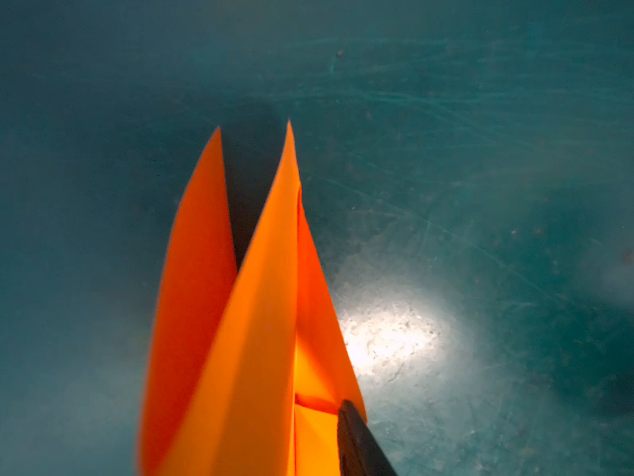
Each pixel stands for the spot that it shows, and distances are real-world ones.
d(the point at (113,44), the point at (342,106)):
0.083 m
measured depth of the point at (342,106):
0.103 m
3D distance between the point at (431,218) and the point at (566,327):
0.085 m
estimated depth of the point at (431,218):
0.116 m
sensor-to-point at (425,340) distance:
0.126 m
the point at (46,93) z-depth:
0.088 m
